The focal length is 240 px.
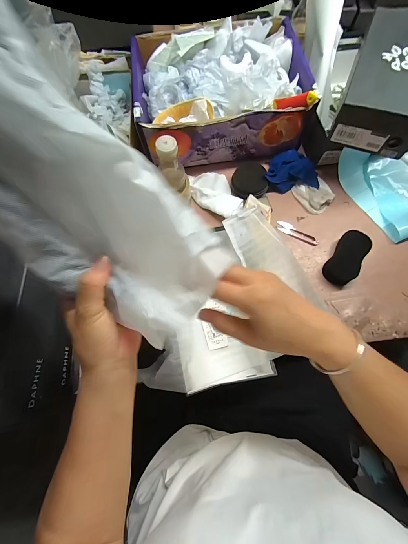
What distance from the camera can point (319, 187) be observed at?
0.614 meters

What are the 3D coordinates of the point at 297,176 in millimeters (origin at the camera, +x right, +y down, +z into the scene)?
(226, -230, 581)

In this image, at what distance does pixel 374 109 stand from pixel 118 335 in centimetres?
57.1

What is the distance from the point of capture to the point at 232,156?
627 millimetres

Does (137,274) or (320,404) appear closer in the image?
(137,274)

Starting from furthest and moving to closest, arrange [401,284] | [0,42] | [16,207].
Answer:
[401,284], [16,207], [0,42]

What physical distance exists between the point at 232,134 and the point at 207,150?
0.071 meters

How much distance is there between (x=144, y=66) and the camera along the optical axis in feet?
2.108

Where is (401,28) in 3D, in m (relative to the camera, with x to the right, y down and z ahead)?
(0.400, -0.492, 0.488)

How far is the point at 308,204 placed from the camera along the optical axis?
1.960 feet

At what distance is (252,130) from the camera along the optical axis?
0.558 m

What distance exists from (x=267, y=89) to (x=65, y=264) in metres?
0.566

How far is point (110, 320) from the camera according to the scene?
0.232 meters

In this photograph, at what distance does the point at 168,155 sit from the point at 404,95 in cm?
44.7

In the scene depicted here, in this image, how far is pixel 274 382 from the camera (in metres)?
0.476

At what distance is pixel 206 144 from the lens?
58.1 cm

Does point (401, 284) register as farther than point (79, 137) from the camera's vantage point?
Yes

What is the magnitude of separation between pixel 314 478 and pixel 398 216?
576 mm

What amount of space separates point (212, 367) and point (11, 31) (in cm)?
49.6

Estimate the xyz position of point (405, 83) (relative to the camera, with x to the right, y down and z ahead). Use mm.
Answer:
(377, -353, 451)

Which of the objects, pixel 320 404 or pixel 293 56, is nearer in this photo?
pixel 320 404

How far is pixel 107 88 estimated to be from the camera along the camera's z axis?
63.2 centimetres

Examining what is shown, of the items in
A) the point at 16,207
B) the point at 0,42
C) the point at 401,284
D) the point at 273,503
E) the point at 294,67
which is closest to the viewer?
the point at 0,42
